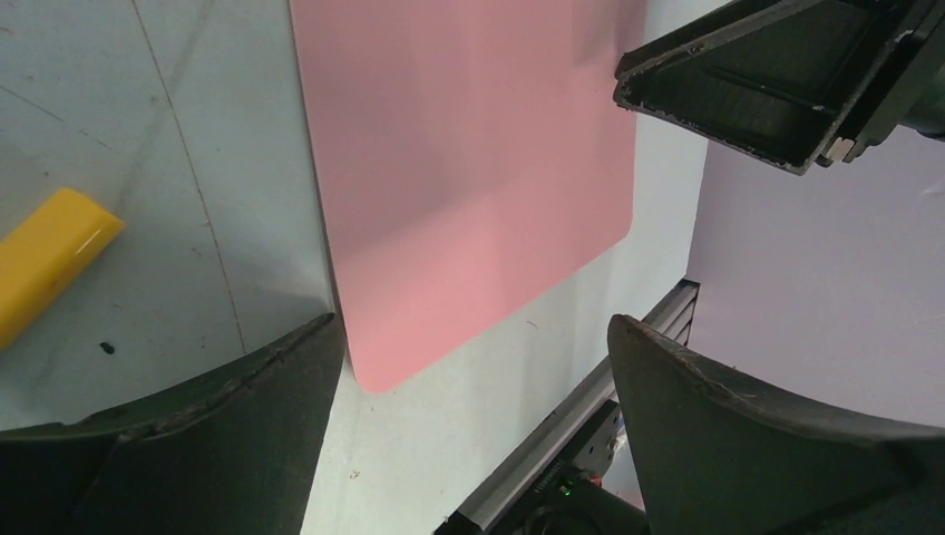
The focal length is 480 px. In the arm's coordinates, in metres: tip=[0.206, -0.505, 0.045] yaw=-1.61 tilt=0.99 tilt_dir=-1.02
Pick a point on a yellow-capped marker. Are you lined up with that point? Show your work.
Yellow-capped marker: at (60, 239)
Going straight down, the gripper lands at: (396, 297)
Error right in the image ≈ -0.084 m
Error up in the image ≈ 0.046 m
Image right, in the arm's axes = (cos(yaw), sin(yaw)) = (cos(-1.61), sin(-1.61)) = (-0.039, -0.999)
Image up, in the arm's axes = (-sin(yaw), cos(yaw)) = (0.999, -0.039)
Move = error right × image right + error up × image up = -0.084 × (-0.039, -0.999) + 0.046 × (0.999, -0.039) = (0.049, 0.082) m
New position = tip + move = (0.206, -0.505) + (0.049, 0.082) = (0.255, -0.423) m
Length of the move = √(0.049² + 0.082²) = 0.096 m
Lined up (within 0.02 m)? 0.096 ≥ 0.02, so no
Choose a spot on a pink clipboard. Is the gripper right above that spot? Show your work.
Pink clipboard: at (470, 127)
Going straight down, the gripper lands at: (396, 297)
Error right in the image ≈ 0.041 m
Error up in the image ≈ 0.054 m
Image right, in the arm's axes = (cos(yaw), sin(yaw)) = (cos(-1.61), sin(-1.61)) = (-0.039, -0.999)
Image up, in the arm's axes = (-sin(yaw), cos(yaw)) = (0.999, -0.039)
Move = error right × image right + error up × image up = 0.041 × (-0.039, -0.999) + 0.054 × (0.999, -0.039) = (0.052, -0.043) m
New position = tip + move = (0.206, -0.505) + (0.052, -0.043) = (0.258, -0.548) m
Length of the move = √(0.052² + (-0.043)²) = 0.067 m
Lined up (within 0.02 m)? 0.067 ≥ 0.02, so no
